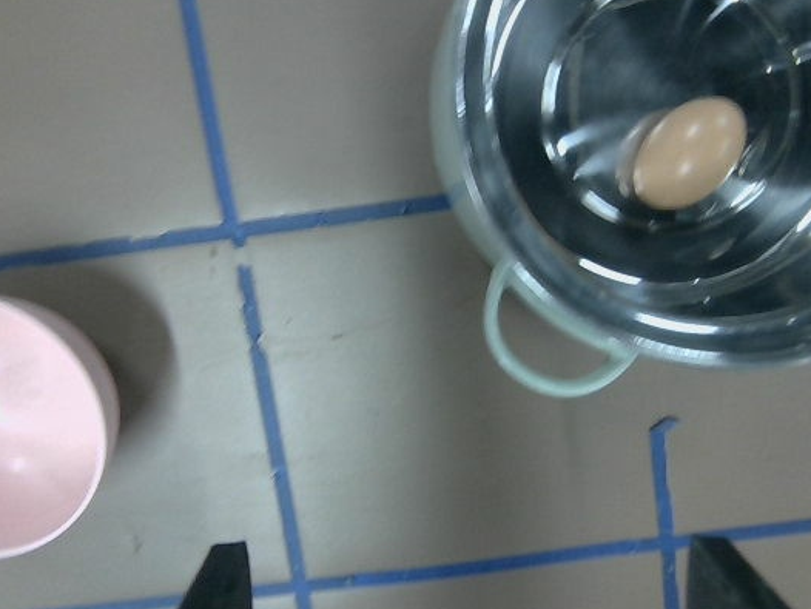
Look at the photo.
Input: If the photo were rotated a quarter turn clockwise, would the pink bowl near <14, 410> end up nearer the bottom or top?
A. bottom
B. top
Output: B
Input: Sorting detections by x descending, would the tan egg near <689, 151> come before or after an object sitting exactly at the image centre?
A. before
B. after
Output: A
Input: Suppose the pink bowl near <14, 410> gets flicked horizontally so it crosses the whole picture before leaving. Does it go left or right?
A. right
B. left
Output: A
